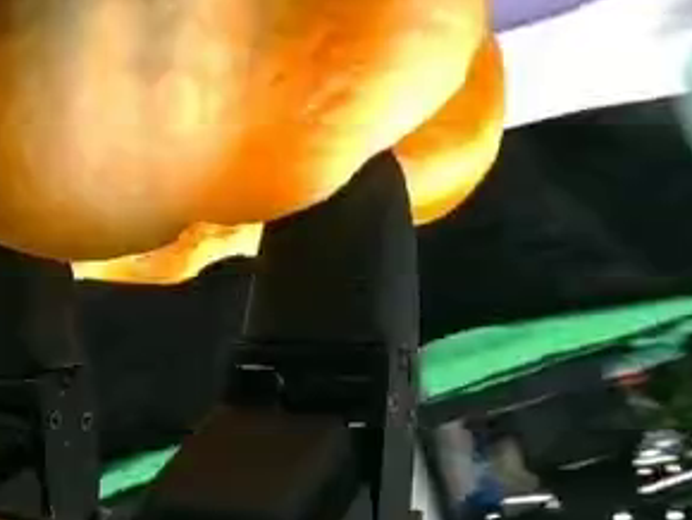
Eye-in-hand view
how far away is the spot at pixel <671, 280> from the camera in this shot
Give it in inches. 36.7
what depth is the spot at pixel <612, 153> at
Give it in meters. 0.940
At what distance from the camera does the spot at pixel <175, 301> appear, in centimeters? 81.2
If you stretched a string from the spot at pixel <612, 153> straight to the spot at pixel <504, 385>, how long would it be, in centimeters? 51.9
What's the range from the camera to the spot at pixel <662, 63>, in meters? 0.532
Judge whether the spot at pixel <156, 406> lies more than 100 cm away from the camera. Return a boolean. False
